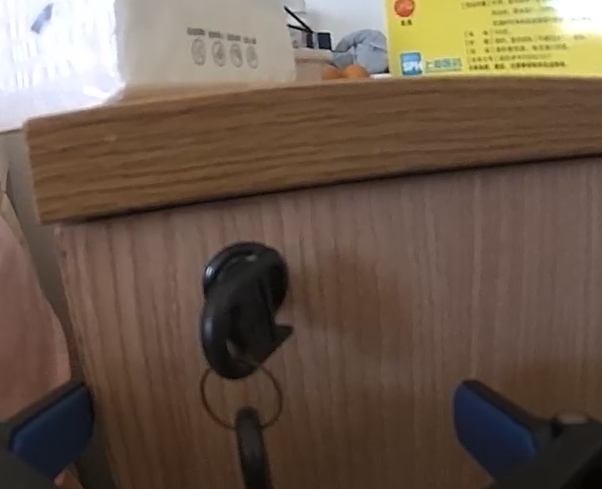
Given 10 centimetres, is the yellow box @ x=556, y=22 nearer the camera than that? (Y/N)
N

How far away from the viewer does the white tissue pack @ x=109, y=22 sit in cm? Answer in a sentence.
Seen from the camera, the white tissue pack @ x=109, y=22 lies at a depth of 15.0 centimetres.

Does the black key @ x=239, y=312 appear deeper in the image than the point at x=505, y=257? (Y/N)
N

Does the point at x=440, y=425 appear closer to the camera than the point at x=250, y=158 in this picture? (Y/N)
N

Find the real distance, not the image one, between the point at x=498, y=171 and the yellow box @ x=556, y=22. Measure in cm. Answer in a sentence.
distance from the point at x=498, y=171 to the yellow box @ x=556, y=22 is roughly 10.4 centimetres

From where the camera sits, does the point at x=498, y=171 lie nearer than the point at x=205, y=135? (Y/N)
N

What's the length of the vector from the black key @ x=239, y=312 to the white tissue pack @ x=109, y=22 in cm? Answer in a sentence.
In the real scene, the black key @ x=239, y=312 and the white tissue pack @ x=109, y=22 are separated by 9.8 centimetres, point to point.

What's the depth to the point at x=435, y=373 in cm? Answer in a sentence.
The z-distance from the camera to the point at x=435, y=373 is 17.2 centimetres.

